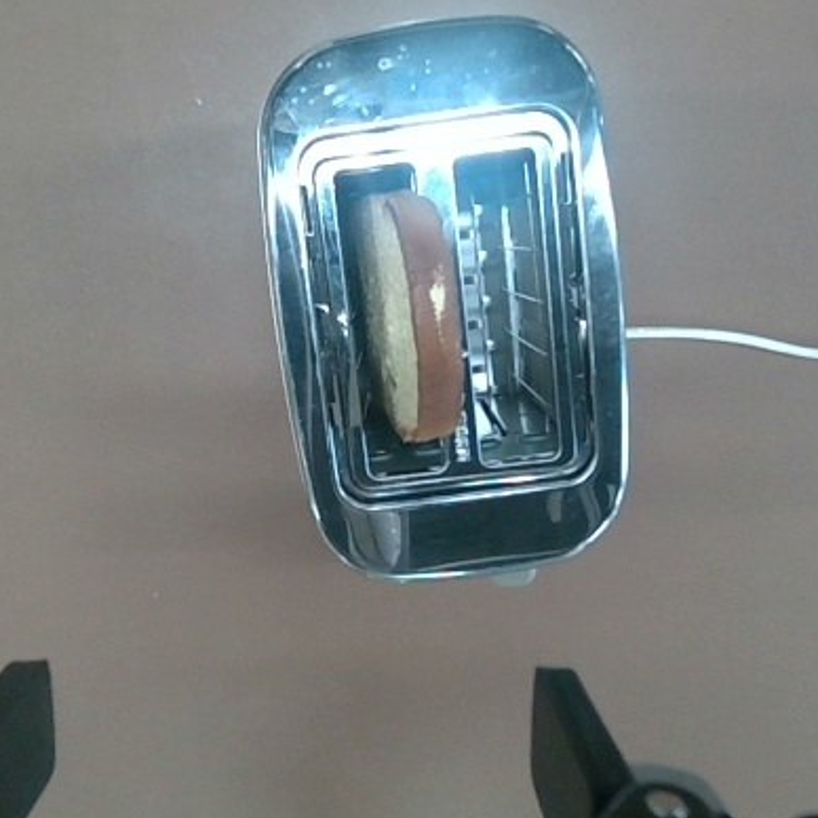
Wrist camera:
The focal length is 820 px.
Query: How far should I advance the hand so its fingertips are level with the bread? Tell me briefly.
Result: 0.16m along the approach axis.
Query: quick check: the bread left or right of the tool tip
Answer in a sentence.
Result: For the bread, it's right.
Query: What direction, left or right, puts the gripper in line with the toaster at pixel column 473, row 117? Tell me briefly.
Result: Looks like right.
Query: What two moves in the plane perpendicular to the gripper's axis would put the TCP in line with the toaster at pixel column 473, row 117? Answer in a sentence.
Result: Move 0.06m to the right and 0.15m up.
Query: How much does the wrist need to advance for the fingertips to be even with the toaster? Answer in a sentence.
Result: I'd say 0.20m.
